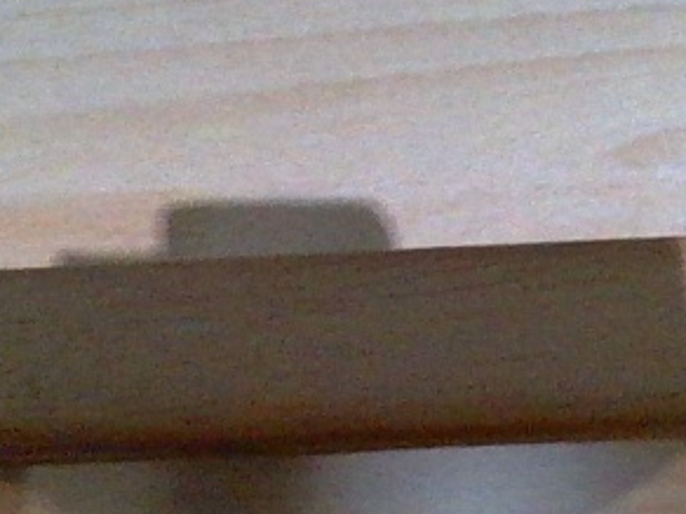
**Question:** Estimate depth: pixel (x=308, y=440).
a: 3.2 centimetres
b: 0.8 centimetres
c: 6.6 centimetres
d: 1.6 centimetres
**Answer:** c: 6.6 centimetres

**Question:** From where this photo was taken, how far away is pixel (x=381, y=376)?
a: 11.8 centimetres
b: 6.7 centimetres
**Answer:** b: 6.7 centimetres

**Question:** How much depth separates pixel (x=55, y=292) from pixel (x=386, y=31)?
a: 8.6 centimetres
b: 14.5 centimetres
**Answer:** b: 14.5 centimetres

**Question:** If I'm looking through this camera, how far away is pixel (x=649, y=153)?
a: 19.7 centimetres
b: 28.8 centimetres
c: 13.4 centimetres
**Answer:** a: 19.7 centimetres

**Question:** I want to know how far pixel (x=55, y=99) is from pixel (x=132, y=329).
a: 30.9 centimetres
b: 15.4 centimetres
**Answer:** b: 15.4 centimetres

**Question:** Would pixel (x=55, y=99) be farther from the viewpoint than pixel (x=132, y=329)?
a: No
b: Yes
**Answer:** b: Yes

